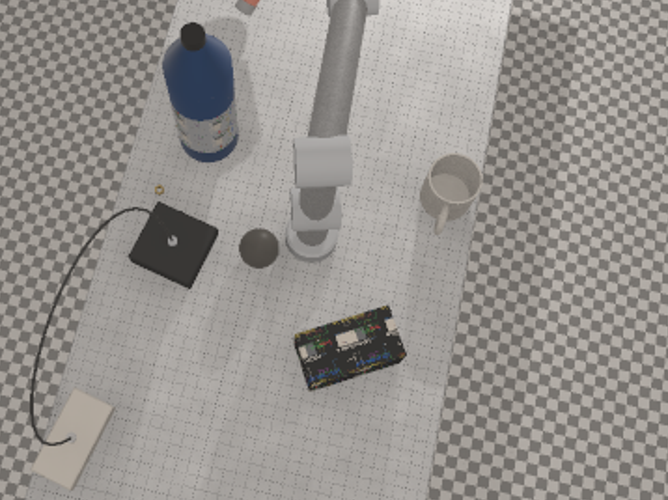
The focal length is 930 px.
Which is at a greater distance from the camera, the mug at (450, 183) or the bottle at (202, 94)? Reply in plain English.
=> I think the mug.
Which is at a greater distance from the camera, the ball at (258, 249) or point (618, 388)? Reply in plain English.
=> I think point (618, 388).
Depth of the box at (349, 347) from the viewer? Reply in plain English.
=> About 4.0 feet.
